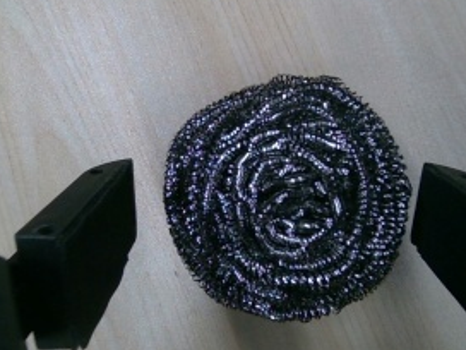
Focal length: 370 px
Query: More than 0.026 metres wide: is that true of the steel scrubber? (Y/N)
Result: Y.
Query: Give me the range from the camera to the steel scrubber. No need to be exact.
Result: Approximately 0.08 metres.
